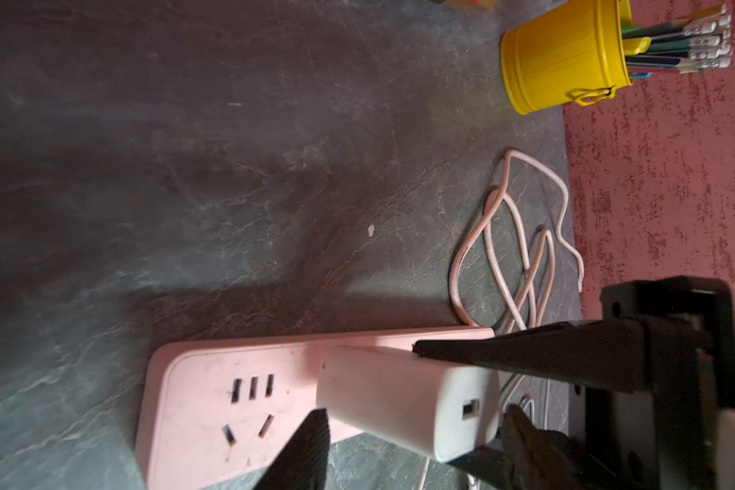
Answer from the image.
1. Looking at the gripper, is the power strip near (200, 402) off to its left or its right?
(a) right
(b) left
(b) left
